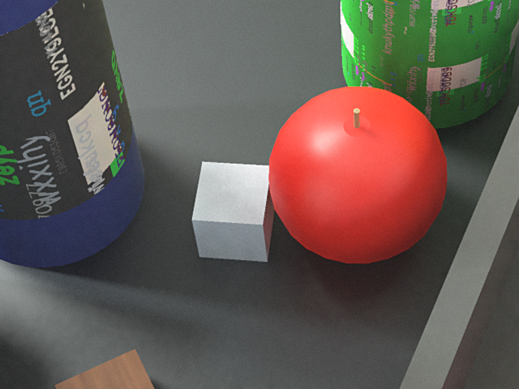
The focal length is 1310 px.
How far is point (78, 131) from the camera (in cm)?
52.8
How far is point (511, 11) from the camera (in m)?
0.57
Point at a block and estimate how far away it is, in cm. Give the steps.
Location: (233, 211)
Opposite edges: (230, 259), (237, 163)
Span in the image = sqrt((237 - 230)^2 + (259 - 163)^2) = 96 px
True span: about 4.3 cm
Distance from the camera = focal length * true span / span in the image = 1310 * 4.3 / 96 = 58.7 cm
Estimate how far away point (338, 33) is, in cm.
65.8
